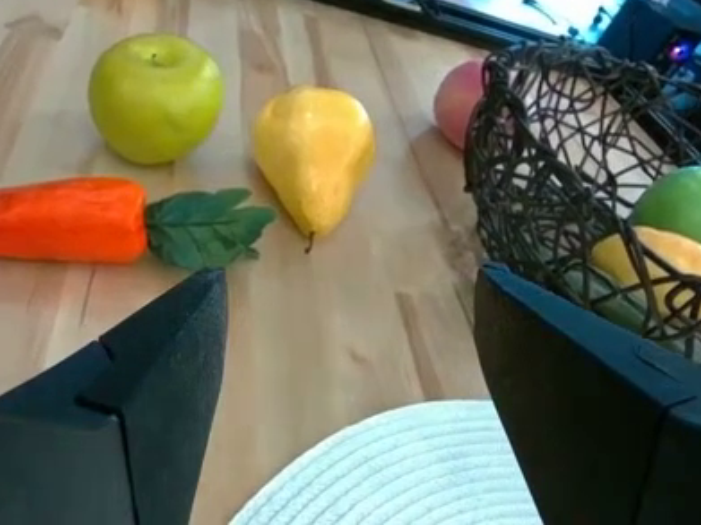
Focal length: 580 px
(1) Which way should the red carrot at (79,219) slide to get farther from the centre of the photo, left or right?
Solution: left
(2) If the red carrot is handed over to where the smooth yellow pear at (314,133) sits, which way does it travel in the image, right or left?
Solution: right
(3) With zero at the image's left edge, would a horizontal ruler reading at the green apple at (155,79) exceed one at the smooth yellow pear?
Solution: no
(4) If the robot turns its camera a little to the left, does the green apple move toward the middle of the view?
Solution: yes
